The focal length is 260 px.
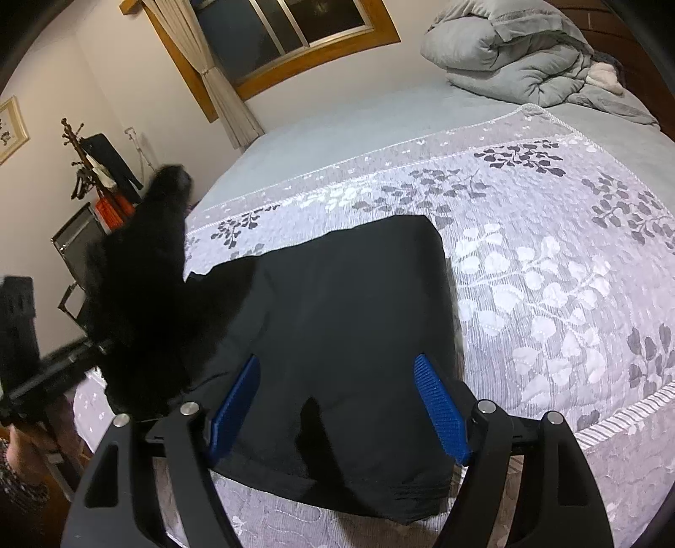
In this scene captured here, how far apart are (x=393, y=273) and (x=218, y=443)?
15.9 cm

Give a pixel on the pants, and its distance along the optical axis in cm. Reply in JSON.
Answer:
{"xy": [346, 316], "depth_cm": 18.2}

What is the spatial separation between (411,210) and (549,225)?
18.5cm

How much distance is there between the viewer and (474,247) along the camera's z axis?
24.1 cm

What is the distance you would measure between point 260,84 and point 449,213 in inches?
82.46

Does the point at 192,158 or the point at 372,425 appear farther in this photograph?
the point at 192,158

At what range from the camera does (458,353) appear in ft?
0.601

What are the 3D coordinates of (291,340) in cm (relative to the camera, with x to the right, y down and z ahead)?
(-3.4, 3.9, 18.8)

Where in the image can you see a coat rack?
(88, 167)

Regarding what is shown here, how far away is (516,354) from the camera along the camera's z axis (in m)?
0.159

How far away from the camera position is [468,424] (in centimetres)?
6.4

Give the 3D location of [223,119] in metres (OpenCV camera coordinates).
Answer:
(-0.910, -1.345, 1.604)

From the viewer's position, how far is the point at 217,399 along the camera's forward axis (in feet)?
0.250

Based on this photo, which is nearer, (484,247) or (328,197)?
(484,247)

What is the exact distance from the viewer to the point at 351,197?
432 millimetres

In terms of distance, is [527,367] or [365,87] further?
[365,87]

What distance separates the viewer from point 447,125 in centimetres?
53.7

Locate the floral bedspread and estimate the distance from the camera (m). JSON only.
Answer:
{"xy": [549, 274], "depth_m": 0.180}

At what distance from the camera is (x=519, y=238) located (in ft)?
0.725

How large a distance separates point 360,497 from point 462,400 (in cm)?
9.1
